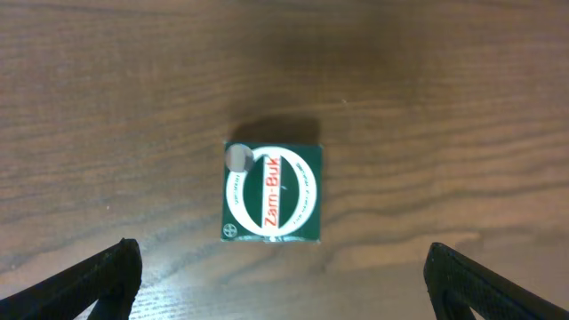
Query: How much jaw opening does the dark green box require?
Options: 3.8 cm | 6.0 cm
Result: 6.0 cm
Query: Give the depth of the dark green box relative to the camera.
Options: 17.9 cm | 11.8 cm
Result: 17.9 cm
